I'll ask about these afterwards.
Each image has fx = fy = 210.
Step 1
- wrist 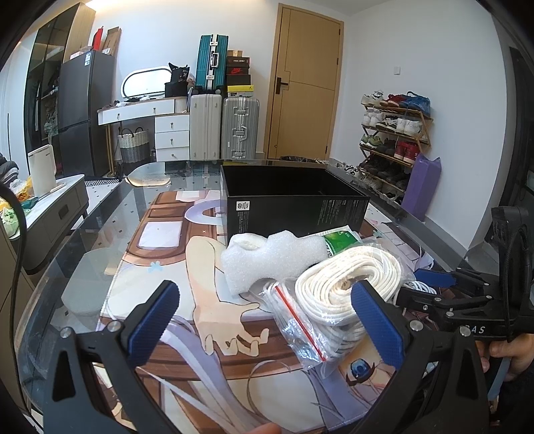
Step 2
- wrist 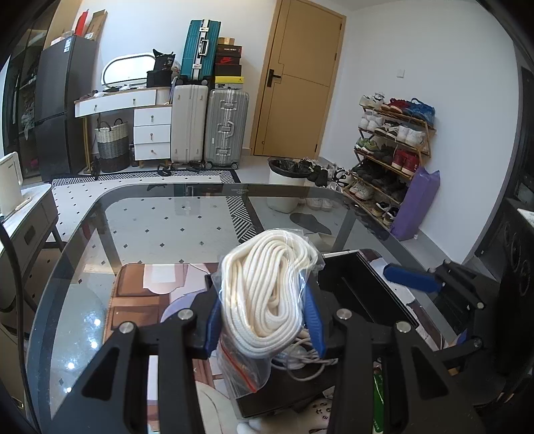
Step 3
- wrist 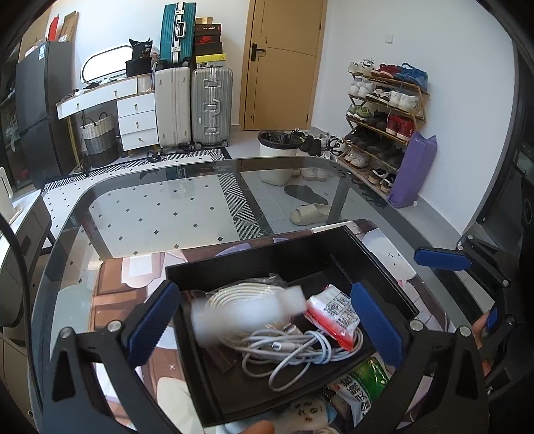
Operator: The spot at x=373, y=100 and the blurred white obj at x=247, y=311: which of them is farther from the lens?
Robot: the spot at x=373, y=100
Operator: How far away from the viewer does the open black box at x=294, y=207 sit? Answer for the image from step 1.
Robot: 8.4 inches
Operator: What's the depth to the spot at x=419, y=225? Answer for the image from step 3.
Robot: 43.1 inches
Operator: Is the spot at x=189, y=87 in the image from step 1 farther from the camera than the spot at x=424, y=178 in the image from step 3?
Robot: yes
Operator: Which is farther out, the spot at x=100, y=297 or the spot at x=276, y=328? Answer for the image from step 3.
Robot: the spot at x=100, y=297
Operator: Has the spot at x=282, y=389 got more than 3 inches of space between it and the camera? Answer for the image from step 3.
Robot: yes
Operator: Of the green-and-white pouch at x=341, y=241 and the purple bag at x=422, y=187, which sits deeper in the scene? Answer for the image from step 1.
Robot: the purple bag
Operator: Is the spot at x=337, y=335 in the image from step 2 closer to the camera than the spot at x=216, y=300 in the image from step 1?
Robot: yes
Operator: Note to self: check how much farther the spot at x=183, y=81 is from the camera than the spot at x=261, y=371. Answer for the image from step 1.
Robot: 53.5 inches
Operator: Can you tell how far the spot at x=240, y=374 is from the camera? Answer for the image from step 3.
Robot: 5.3 inches
